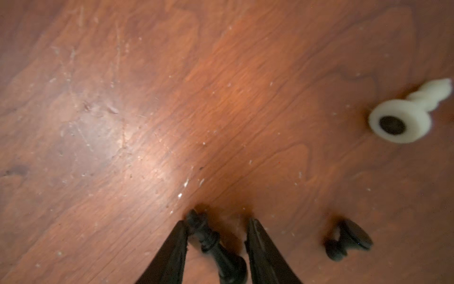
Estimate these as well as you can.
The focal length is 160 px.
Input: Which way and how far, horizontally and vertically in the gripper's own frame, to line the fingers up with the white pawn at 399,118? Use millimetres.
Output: 83 millimetres to the right and 63 millimetres up
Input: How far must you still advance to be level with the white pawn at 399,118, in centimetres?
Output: 0.9 centimetres
